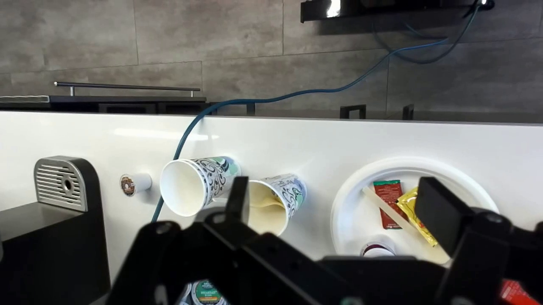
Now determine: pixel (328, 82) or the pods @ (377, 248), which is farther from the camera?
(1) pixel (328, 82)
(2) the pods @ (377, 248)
(1) pixel (328, 82)
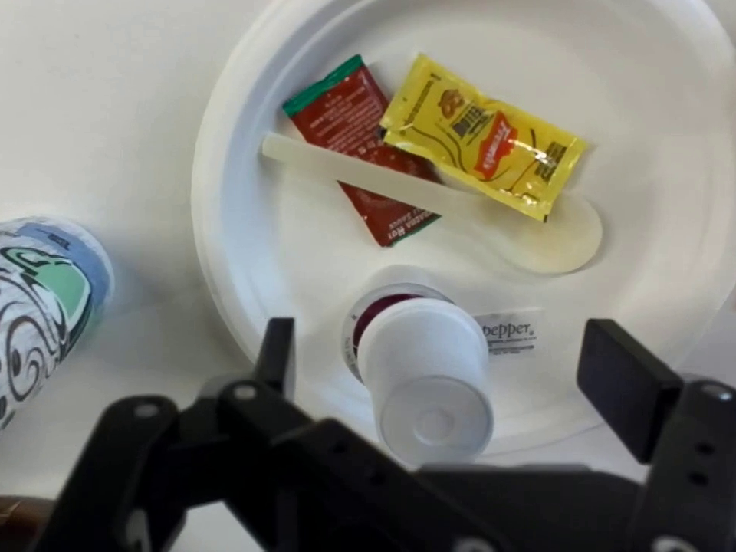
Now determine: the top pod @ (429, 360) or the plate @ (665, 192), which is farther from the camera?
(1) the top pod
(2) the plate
(2) the plate
